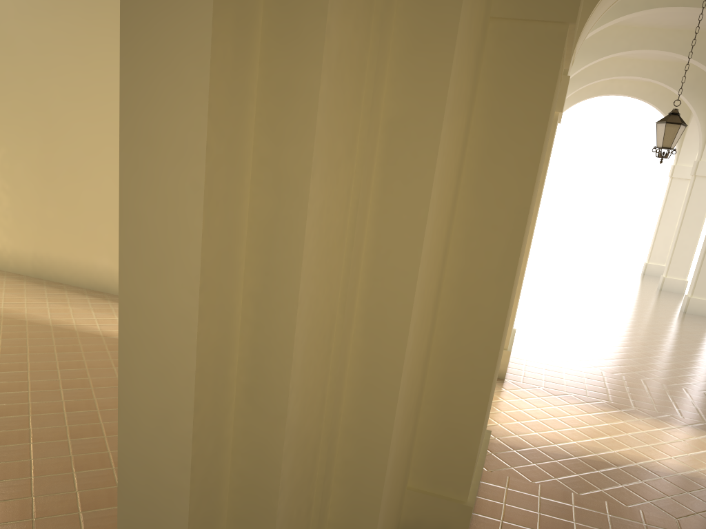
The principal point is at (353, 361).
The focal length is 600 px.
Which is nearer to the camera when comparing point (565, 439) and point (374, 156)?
point (374, 156)

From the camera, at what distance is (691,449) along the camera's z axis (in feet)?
23.1

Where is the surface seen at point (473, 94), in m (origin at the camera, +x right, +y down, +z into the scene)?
(0.72, -1.58, 3.58)

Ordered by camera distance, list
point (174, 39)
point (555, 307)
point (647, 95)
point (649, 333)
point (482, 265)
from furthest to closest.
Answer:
1. point (647, 95)
2. point (555, 307)
3. point (649, 333)
4. point (482, 265)
5. point (174, 39)

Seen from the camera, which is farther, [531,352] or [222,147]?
[531,352]

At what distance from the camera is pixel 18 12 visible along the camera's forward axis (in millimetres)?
9464

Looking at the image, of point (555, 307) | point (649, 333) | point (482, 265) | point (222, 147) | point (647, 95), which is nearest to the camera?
point (222, 147)

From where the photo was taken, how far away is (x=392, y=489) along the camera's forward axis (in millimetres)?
3828

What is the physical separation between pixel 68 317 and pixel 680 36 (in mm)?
15009

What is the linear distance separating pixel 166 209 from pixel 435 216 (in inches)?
60.2

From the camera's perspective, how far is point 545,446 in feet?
21.6

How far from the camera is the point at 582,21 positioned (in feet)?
23.8

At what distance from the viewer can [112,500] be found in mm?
4613

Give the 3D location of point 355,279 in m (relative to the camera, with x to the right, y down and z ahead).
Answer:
(0.01, -0.42, 3.09)

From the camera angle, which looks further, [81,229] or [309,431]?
[81,229]

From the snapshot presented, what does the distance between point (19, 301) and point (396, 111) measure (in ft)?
27.2

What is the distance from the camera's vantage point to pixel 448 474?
4.42 m

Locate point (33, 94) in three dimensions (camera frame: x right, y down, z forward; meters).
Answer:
(-5.17, -4.32, 9.77)

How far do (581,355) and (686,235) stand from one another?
11.3 m

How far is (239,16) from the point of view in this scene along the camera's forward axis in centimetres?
209

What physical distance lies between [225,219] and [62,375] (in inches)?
209

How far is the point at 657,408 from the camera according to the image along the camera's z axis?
8.29 m

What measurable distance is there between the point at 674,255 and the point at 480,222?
18.0m
